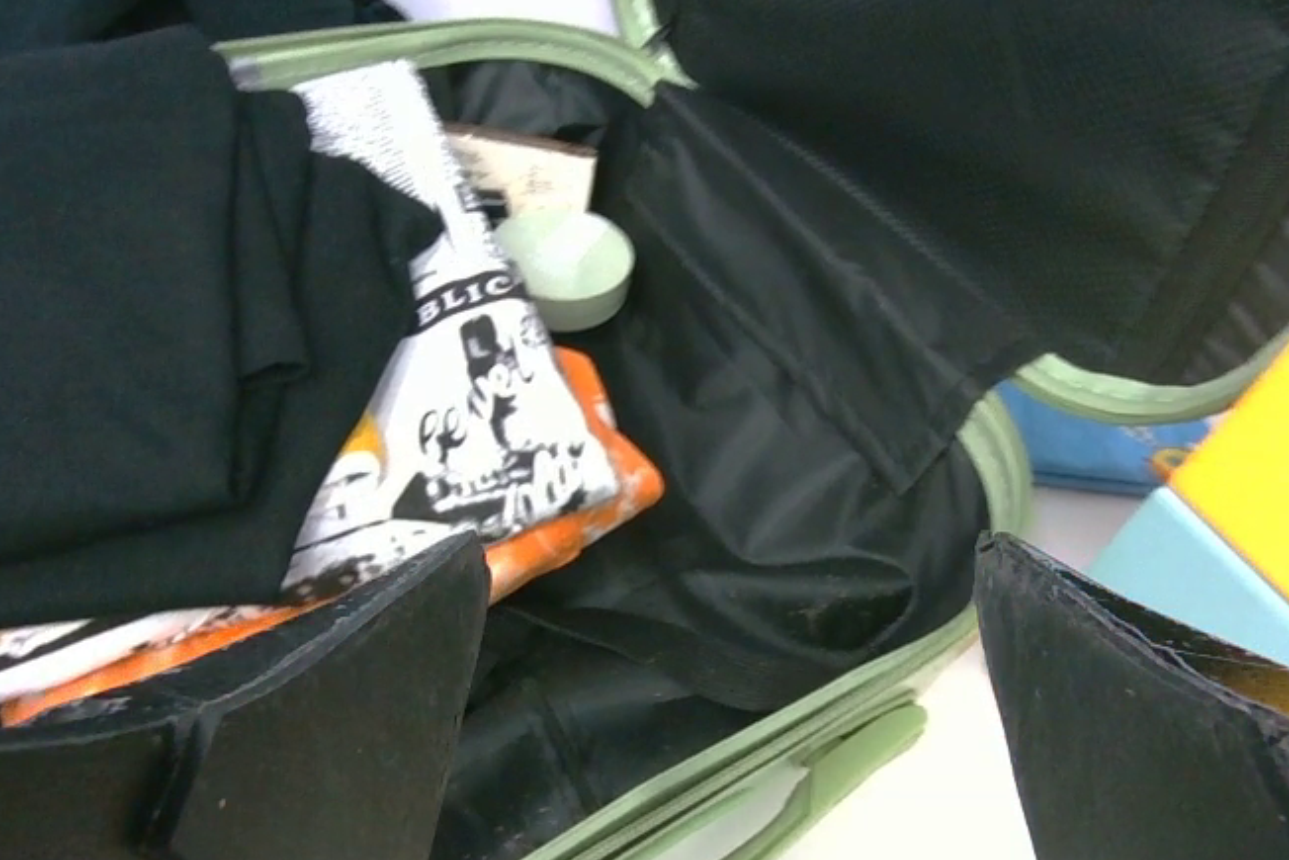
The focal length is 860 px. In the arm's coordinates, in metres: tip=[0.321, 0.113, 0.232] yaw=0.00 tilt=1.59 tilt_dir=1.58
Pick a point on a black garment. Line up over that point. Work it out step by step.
Black garment: at (163, 303)
Going straight down, the gripper lands at: (666, 770)
Offset right in the picture ≈ -0.178 m
Offset up in the picture ≈ 0.135 m
Picture right, in the arm's axes = (cos(yaw), sin(yaw)) = (cos(0.00), sin(0.00)) = (1.000, 0.000)
Picture up, in the arm's axes = (-sin(yaw), cos(yaw)) = (0.000, 1.000)
Move = offset right · picture right + offset up · picture up = -0.178 · (1.000, 0.000) + 0.135 · (0.000, 1.000) = (-0.178, 0.135) m
Target = tip + move = (0.321, 0.113) + (-0.178, 0.135) = (0.143, 0.248) m
Distance to move = √((-0.178)² + 0.135²) = 0.223 m
Lined up before the move (within 0.02 m)? 0.223 ≥ 0.02, so no
